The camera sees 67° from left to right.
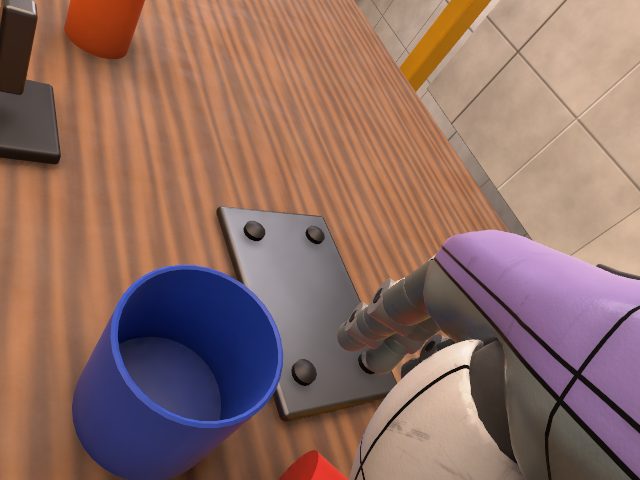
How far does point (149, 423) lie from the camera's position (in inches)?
7.26

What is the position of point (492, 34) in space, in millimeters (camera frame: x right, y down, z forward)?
(519, -618, 1466)

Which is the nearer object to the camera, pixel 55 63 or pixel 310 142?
pixel 55 63

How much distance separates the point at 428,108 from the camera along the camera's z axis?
7.447 ft

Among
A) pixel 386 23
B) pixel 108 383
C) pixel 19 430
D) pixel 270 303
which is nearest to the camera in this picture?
pixel 108 383

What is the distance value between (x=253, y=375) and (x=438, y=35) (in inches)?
48.41

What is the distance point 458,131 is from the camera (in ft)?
5.07

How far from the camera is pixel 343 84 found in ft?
2.05

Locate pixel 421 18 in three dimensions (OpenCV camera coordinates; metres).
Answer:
(0.485, -1.058, 2.327)

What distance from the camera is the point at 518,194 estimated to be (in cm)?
137.8

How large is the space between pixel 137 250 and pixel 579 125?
1269 millimetres

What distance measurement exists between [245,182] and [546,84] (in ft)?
3.97

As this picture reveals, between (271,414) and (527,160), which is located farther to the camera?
(527,160)

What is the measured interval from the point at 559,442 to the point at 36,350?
0.24 metres

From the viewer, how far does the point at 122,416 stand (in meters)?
0.19

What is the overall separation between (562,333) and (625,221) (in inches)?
50.95

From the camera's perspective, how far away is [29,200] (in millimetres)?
283

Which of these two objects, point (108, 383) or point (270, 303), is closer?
point (108, 383)

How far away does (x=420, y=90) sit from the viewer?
7.586ft

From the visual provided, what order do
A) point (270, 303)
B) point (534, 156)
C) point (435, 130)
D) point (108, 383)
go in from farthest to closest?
point (534, 156)
point (435, 130)
point (270, 303)
point (108, 383)

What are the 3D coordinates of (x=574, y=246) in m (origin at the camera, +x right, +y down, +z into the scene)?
(0.654, 0.017, 1.252)

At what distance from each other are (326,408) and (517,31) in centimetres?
142.7

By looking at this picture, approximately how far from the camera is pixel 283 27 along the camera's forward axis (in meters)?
0.63
